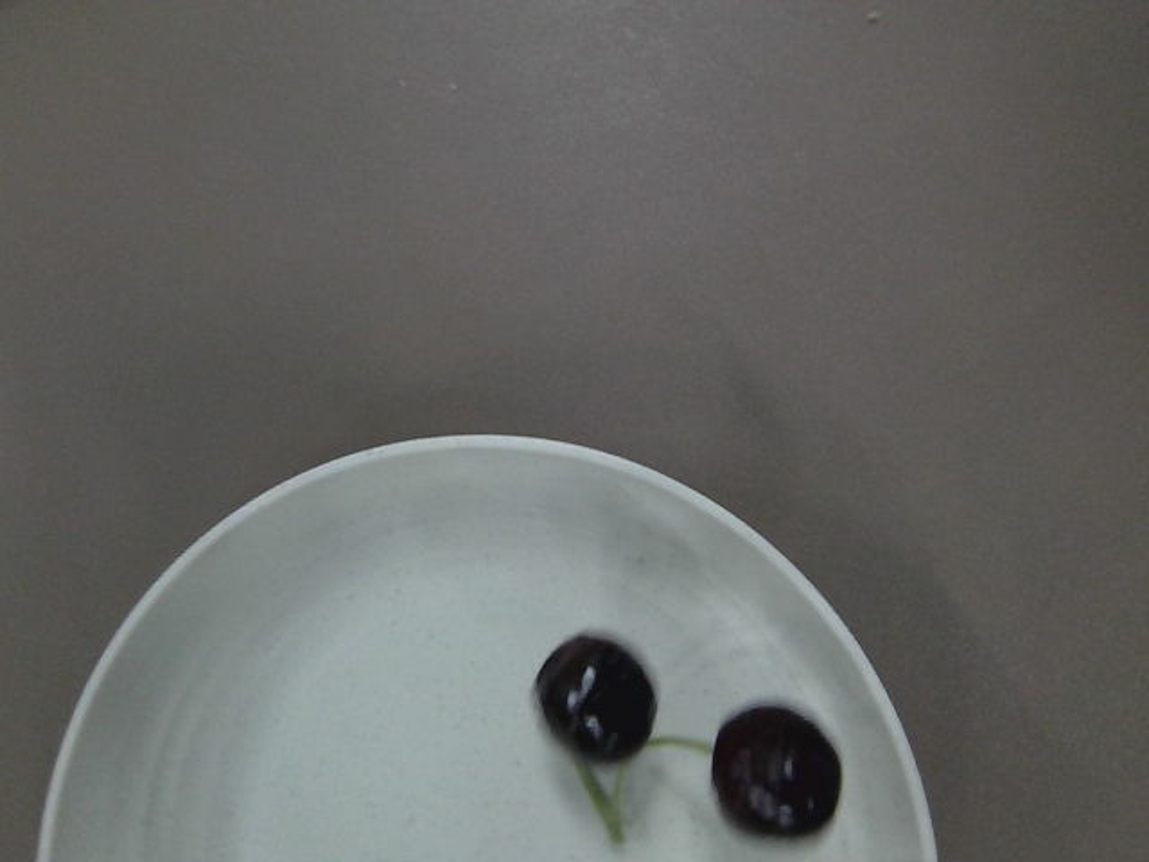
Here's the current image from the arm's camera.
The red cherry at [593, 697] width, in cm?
approx. 3.0 cm
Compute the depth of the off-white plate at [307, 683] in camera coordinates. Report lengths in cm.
approx. 20.5 cm
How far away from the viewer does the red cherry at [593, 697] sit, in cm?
approx. 19.4 cm
